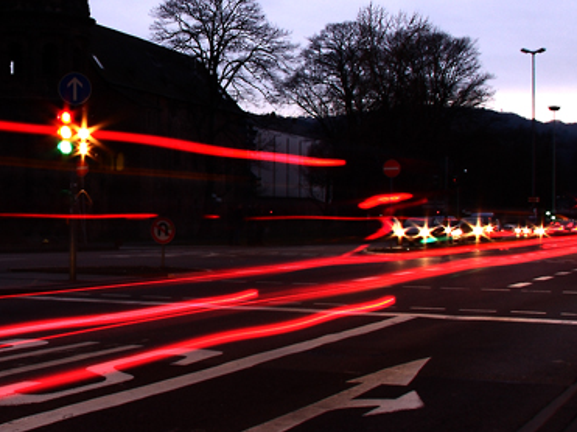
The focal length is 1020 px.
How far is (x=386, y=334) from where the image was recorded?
13251 millimetres

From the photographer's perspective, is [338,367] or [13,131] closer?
[338,367]

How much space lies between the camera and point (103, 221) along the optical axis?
60.9 meters

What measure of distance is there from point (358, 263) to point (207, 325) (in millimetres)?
18348

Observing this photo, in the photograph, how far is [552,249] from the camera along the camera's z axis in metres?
49.3

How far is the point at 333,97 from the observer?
72.2 metres

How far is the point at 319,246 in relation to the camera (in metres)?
51.3

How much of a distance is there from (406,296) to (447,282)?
4208 mm

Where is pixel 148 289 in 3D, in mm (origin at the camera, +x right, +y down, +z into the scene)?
(-2727, 1441, 19741)

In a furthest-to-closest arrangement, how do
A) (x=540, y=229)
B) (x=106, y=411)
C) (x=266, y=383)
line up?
(x=540, y=229) → (x=266, y=383) → (x=106, y=411)

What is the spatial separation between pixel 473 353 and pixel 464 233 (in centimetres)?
4212

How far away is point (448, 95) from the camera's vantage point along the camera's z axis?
237ft

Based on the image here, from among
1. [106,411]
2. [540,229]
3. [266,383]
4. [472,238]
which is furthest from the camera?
[540,229]

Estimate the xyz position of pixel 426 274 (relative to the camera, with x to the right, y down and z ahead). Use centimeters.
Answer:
(346, 148, 2646)

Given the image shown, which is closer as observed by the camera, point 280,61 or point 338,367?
point 338,367

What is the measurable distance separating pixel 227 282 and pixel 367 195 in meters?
50.9

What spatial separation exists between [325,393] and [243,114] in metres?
62.7

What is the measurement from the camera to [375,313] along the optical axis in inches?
631

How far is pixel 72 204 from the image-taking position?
20.4 m

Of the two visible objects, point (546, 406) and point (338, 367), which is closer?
point (546, 406)

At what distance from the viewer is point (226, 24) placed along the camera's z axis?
6422 cm

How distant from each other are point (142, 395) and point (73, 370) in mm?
1414

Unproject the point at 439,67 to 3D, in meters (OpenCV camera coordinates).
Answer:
(10.20, -10.16, 72.09)
